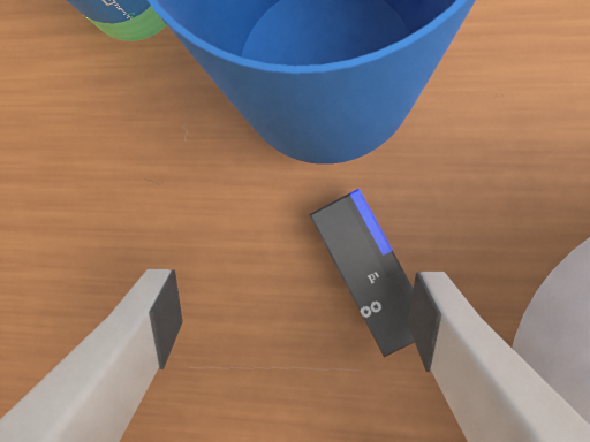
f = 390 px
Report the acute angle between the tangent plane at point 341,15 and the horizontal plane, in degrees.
around 0 degrees
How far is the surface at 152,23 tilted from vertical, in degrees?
around 0 degrees
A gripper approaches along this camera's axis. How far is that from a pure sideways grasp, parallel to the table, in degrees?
around 83 degrees
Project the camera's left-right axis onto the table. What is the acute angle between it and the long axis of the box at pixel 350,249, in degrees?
around 62 degrees
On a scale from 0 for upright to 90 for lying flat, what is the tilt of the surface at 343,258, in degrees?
around 90 degrees
